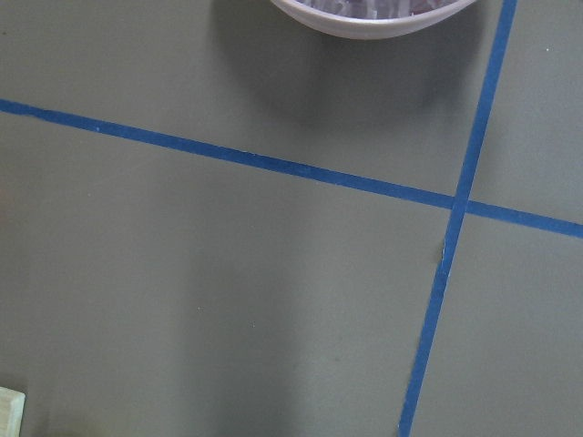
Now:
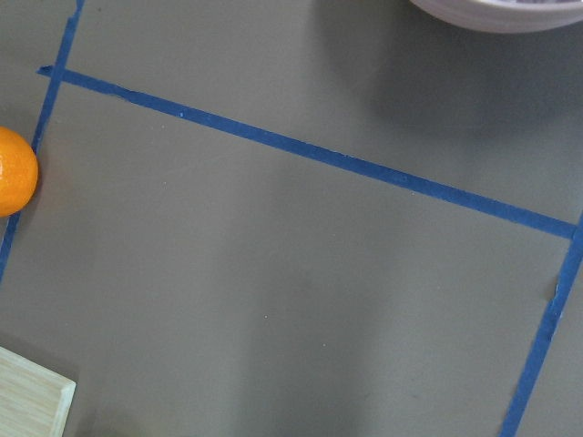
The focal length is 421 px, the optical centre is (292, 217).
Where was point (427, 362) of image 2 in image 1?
[344, 329]
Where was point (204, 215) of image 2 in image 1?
[131, 221]
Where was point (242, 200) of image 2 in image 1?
[165, 204]
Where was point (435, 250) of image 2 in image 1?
[341, 231]
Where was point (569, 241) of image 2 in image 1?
[450, 211]
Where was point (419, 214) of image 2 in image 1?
[324, 200]
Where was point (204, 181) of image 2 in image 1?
[127, 190]
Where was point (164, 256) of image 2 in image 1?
[97, 264]
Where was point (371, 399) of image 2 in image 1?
[300, 368]
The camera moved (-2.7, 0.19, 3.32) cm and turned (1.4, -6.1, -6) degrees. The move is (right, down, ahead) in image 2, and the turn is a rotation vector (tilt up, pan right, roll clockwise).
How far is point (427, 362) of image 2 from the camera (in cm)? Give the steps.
In image 1: (344, 329)
Lens distortion: small
Corrected for the turn = (344, 329) rotated by (-1.4, 6.1, 6) degrees = (378, 350)
Parallax in x = 378 − 427 = -49 px
Pixels from centre = 378 − 292 = 86 px
Depth = (focal length × move right − pixels from centre × move ahead) / parallax = (421 × (-2.7) − 86 × 3.32) / (-49) = (-1136.7 − 285.52) / (-49) = -1422.22 / (-49) = 29.0 cm
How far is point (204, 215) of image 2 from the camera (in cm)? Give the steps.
In image 1: (131, 221)
Lens distortion: small
Corrected for the turn = (131, 221) rotated by (-1.4, 6.1, 6) degrees = (180, 217)
Parallax in x = 180 − 204 = -24 px
Pixels from centre = 180 − 292 = -112 px
Depth = (focal length × move right − pixels from centre × move ahead) / parallax = (421 × (-2.7) − (-112) × 3.32) / (-24) = (-1136.7 − (-371.84)) / (-24) = -764.86 / (-24) = 31.9 cm
